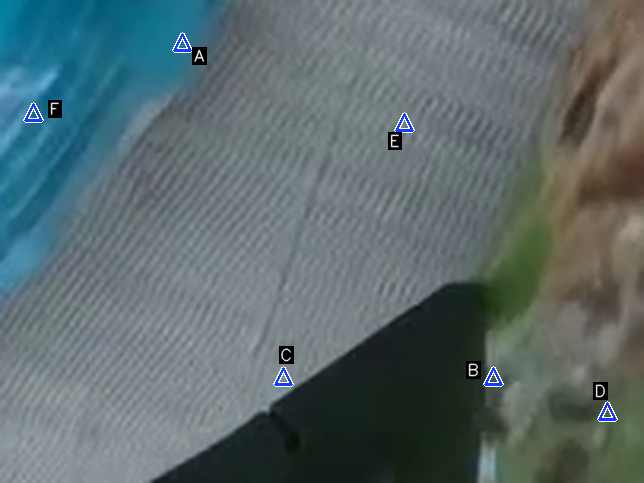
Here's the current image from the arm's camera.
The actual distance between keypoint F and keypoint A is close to 17mm.
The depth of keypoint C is 162mm.
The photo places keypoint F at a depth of 119mm.
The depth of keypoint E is 132mm.
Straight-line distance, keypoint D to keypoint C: 58mm.
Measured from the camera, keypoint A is 117mm away.
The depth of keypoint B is 119mm.
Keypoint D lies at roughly 118mm from the camera.
